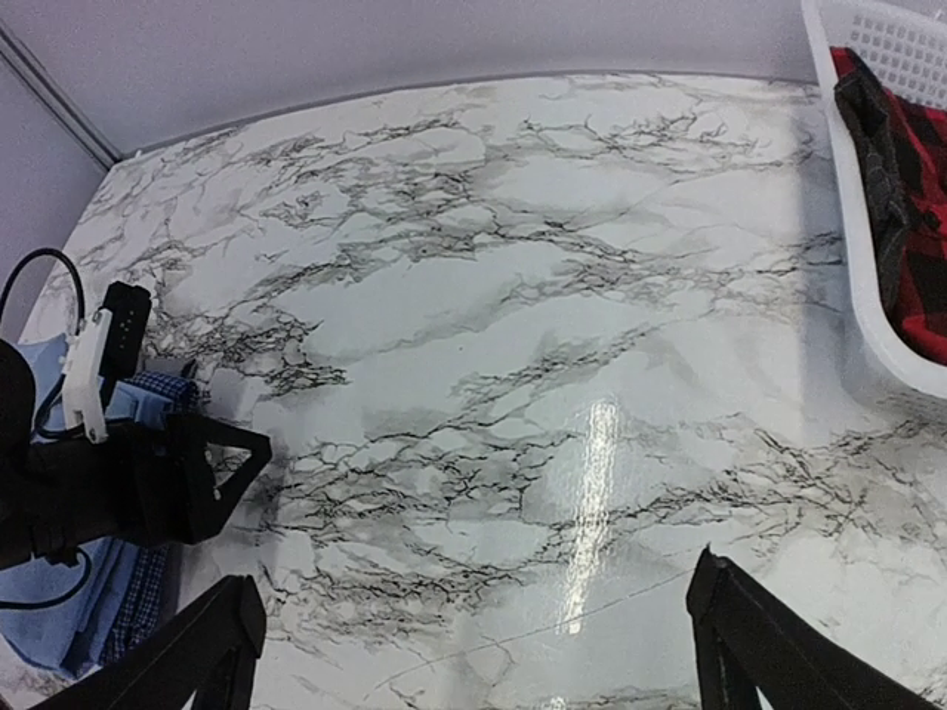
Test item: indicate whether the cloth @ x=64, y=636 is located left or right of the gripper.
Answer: left
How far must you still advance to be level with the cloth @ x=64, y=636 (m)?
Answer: 0.054
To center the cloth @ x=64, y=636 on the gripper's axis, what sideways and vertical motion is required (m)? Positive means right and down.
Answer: (-0.246, 0.164)
